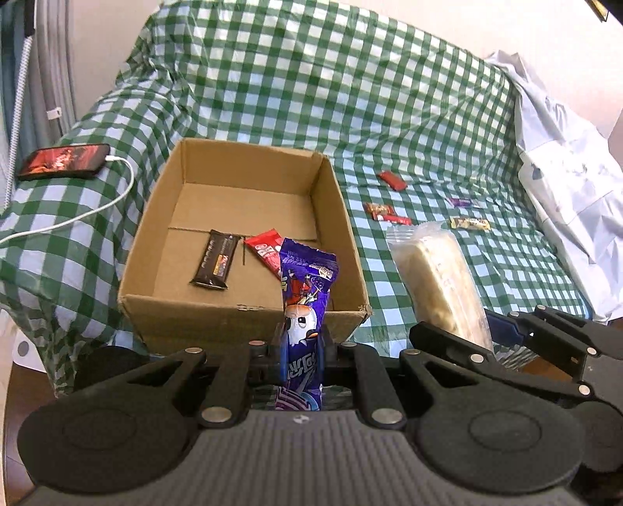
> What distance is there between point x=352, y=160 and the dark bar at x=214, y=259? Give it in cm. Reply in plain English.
Just about 48.9 centimeters.
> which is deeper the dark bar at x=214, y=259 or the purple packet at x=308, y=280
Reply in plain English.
The dark bar is more distant.
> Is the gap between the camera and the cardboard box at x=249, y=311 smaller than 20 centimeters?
No
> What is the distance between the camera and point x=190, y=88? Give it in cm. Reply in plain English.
Depth: 60.0 centimeters.
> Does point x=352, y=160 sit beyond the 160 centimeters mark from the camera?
No
